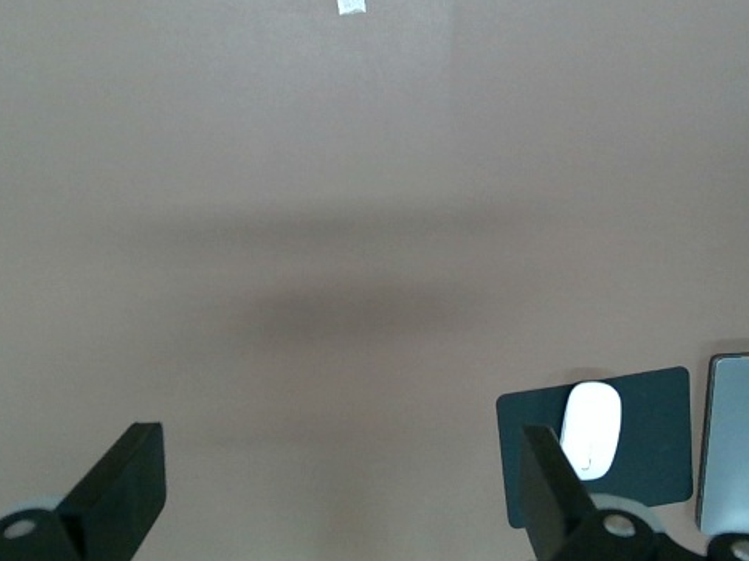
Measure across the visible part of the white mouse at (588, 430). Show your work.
Actual size ≈ 5.9 cm
Edges: (564, 426), (617, 435)
Size in the image = √((617 - 564)² + (435 - 426)²) = 54 px
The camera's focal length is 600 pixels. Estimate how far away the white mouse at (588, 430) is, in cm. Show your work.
Depth = focal length · actual size / size in the image = 600 · 5.9 / 54 = 65.6 cm
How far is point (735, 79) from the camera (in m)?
0.571
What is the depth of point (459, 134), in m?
0.569
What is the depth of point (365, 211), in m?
0.579
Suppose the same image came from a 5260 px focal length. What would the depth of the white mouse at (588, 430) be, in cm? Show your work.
Depth = focal length · actual size / size in the image = 5260 · 5.9 / 54 = 574.7 cm
